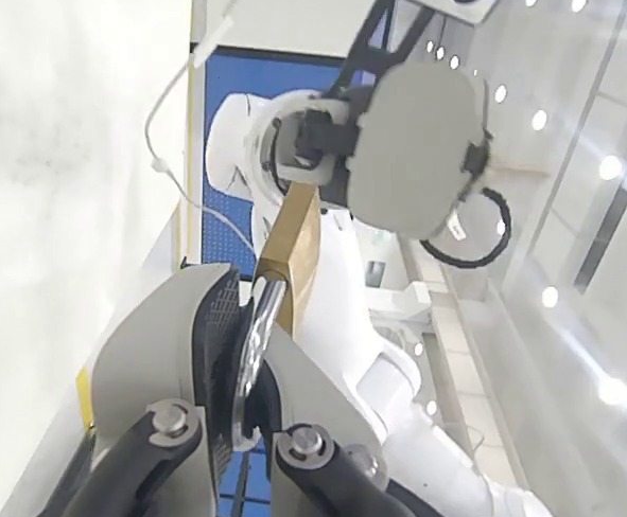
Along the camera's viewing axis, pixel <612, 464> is 23 ft out.
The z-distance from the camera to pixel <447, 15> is 1 ft.
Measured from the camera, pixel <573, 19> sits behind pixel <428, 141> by 31 ft.
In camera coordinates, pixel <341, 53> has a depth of 10 ft.
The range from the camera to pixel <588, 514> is 22 ft.
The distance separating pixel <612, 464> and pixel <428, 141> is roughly 28 ft.
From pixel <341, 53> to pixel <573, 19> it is 27 ft.
